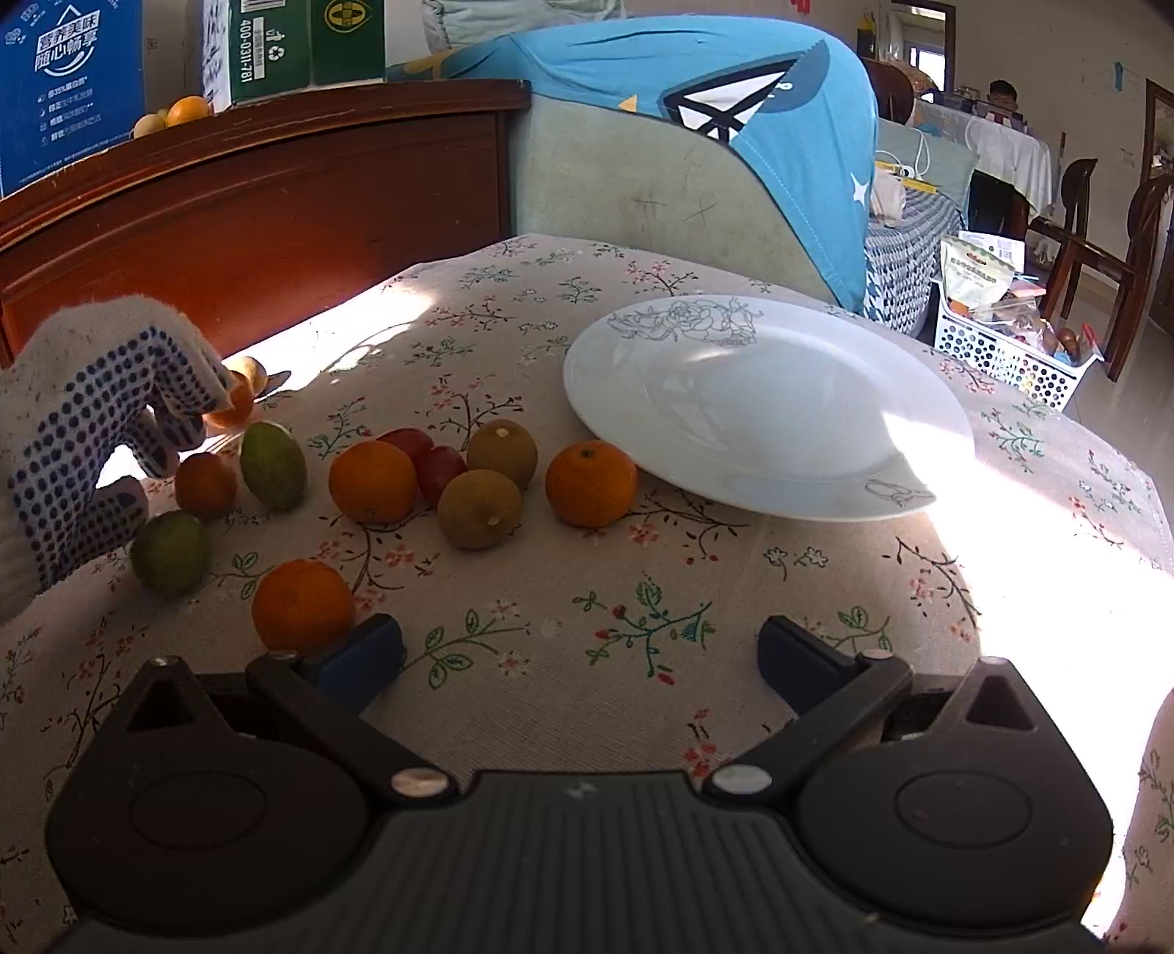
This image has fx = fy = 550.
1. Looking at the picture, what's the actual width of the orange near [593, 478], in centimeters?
about 3.2 cm
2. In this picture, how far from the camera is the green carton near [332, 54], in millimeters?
about 251 mm
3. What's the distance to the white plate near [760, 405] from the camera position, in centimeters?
about 25.0 cm
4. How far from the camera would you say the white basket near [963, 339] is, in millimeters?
about 942 mm
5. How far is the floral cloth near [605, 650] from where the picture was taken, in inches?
about 6.0 in
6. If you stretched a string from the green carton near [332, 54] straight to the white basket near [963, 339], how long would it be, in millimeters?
about 1221 mm
